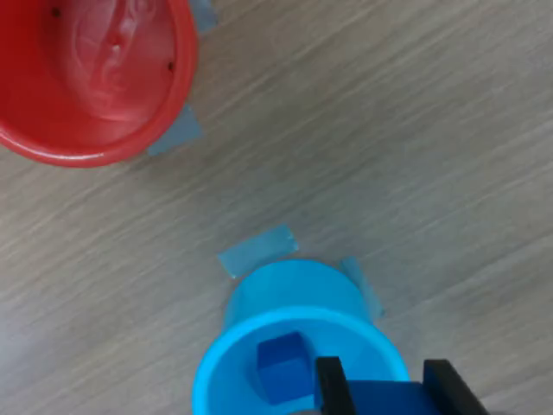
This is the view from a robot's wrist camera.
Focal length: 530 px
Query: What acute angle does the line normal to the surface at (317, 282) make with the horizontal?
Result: ~6 deg
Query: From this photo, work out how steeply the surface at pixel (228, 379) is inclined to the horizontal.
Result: ~82 deg
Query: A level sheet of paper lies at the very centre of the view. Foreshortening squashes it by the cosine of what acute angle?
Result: ~18 deg
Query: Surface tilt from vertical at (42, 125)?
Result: ~2 deg
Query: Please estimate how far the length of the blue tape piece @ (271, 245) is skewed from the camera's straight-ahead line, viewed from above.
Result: ~64 deg
